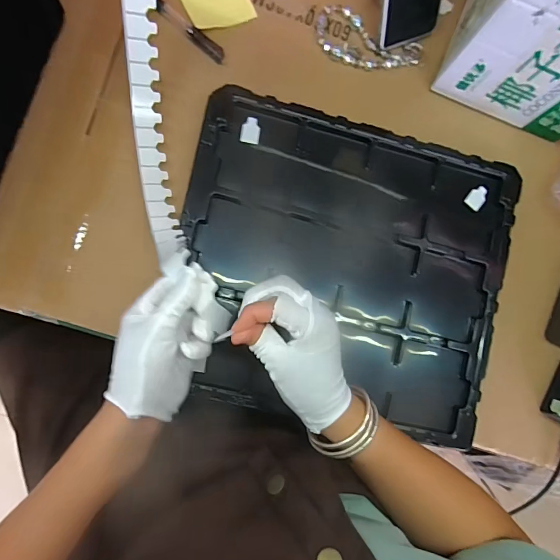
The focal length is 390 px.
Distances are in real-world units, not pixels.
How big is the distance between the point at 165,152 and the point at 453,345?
39.3cm

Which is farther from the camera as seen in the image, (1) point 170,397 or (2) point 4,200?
(2) point 4,200

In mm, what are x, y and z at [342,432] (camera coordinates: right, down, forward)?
(54, 132, 326)

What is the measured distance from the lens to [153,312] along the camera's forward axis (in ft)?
1.070

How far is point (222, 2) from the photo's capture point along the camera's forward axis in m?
0.491

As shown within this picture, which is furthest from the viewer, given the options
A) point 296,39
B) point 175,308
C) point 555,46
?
point 296,39

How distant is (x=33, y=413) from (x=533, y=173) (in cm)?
71.7

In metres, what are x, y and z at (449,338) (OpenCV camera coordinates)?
(0.196, 0.069, 0.454)

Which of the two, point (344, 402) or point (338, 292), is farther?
point (338, 292)

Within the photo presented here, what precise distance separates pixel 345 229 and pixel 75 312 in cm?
31.8

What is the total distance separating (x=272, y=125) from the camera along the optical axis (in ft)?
1.492

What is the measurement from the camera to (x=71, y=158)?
1.482ft

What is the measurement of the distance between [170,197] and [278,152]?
131 millimetres

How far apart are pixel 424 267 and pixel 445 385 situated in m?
0.138

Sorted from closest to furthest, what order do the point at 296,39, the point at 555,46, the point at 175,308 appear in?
the point at 175,308, the point at 555,46, the point at 296,39

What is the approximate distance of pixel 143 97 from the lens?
1.423ft

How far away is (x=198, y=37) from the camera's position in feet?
1.552

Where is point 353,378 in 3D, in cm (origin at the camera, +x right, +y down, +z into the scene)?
(8.3, 11.2, 43.4)

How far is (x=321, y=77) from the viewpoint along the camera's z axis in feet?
1.606

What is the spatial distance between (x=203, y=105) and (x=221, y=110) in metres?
0.034

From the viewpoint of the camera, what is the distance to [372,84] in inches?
19.86

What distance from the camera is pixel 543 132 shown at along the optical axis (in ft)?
1.723

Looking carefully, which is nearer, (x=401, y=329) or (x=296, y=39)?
(x=401, y=329)
